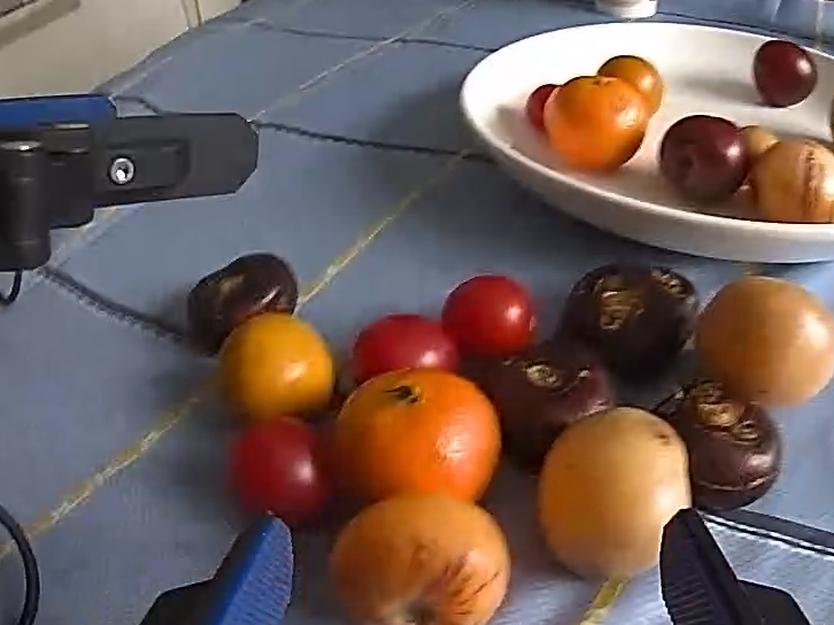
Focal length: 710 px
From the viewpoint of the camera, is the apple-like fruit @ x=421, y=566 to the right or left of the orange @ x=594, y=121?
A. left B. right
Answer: A.
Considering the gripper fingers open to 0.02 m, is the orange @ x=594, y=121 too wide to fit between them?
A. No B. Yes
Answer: B.
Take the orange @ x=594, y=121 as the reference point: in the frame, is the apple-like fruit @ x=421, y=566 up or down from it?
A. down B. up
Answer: A.
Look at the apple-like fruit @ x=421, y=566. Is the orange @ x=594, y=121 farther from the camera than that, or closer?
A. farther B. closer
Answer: A.
